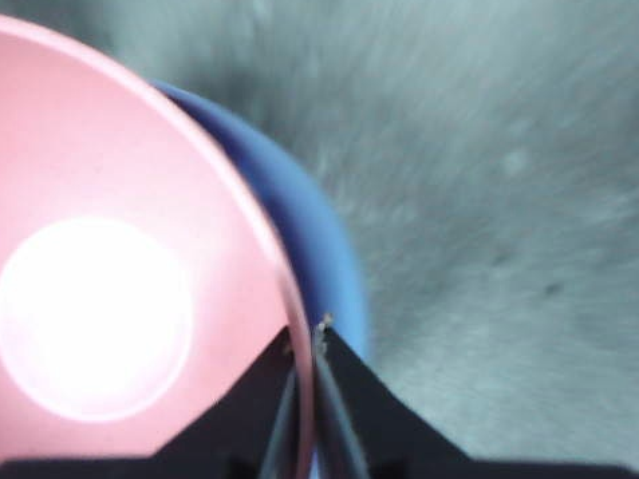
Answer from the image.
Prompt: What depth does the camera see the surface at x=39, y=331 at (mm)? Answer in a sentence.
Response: The range from the camera to the surface at x=39, y=331 is 178 mm.

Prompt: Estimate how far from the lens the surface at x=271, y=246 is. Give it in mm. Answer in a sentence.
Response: The surface at x=271, y=246 lies at roughly 107 mm from the camera.

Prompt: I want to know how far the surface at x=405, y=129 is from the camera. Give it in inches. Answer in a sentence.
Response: Relative to the camera, the surface at x=405, y=129 sits at a depth of 10.1 in.

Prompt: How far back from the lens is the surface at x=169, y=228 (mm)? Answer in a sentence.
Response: From the lens, the surface at x=169, y=228 is about 167 mm away.

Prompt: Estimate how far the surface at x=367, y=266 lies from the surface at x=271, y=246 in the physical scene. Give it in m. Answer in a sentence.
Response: The direct distance between the surface at x=271, y=246 and the surface at x=367, y=266 works out to 0.154 m.

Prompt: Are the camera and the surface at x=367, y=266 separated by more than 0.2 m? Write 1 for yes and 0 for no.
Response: 1

